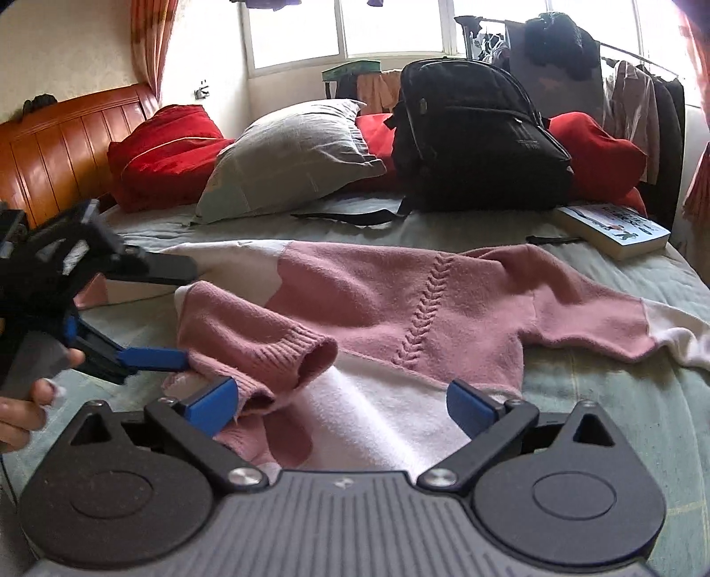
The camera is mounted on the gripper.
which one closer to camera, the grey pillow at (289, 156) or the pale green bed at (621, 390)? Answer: The pale green bed is nearer the lens.
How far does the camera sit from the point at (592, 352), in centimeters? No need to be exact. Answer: 26 cm or so.
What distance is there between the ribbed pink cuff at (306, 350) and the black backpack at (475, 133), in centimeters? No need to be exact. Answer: About 49 cm.
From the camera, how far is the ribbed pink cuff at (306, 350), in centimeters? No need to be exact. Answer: It's roughly 21 cm from the lens.
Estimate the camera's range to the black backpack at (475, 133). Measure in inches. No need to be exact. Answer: It's roughly 19 in from the lens.
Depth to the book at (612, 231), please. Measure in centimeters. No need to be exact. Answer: The camera is 45 cm from the book at (612, 231).
